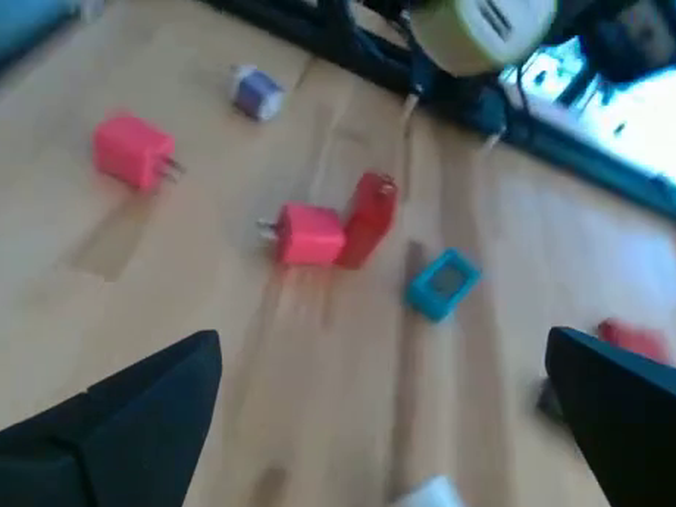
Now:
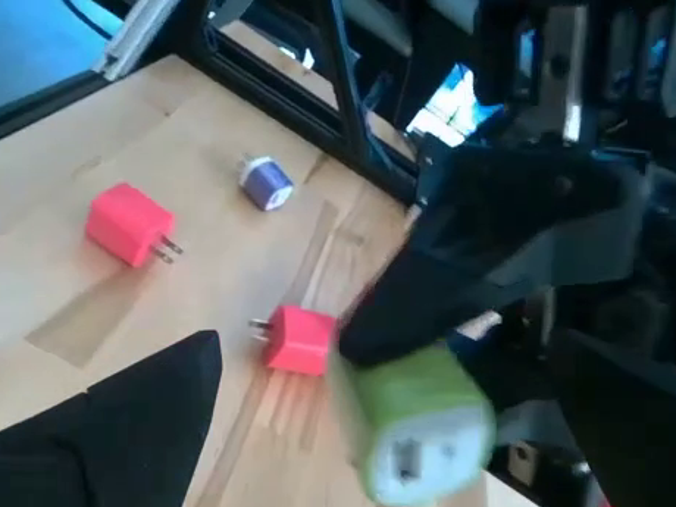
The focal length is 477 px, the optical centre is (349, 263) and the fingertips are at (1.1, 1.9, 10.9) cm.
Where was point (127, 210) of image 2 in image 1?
[127, 138]
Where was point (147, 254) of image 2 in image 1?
[153, 176]
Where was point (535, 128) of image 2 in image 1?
out of view
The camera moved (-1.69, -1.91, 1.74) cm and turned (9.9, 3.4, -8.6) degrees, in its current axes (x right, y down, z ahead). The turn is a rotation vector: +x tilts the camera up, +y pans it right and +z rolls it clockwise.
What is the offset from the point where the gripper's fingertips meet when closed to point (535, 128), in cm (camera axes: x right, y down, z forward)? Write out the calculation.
Same point in image 1: out of view, so can't triangulate
Depth by eye ≈ 14.6 cm
Right of the camera = (x - centre x) · depth / focal length = (535 - 349) · 14.6 / 477 = 5.7 cm
Down from the camera = (y - centre y) · depth / focal length = (128 - 263) · 14.6 / 477 = -4.1 cm
Offset = (right, down, depth) - fingertips = (5.7, -4.1, 14.6) - (1.1, 1.9, 10.9) = (4.6, -6.0, 3.7) cm
Between the fingers? no
